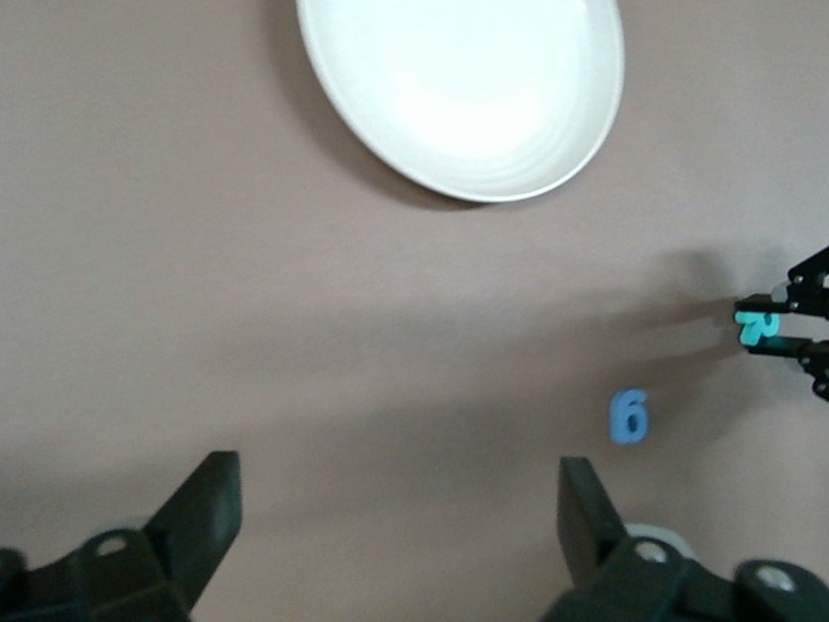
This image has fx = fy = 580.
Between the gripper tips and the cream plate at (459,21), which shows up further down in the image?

the gripper tips

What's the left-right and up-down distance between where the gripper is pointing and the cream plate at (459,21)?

right by 2.3 cm, then up by 18.9 cm

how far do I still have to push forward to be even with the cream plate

18.8 cm

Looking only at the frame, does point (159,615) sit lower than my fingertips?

yes

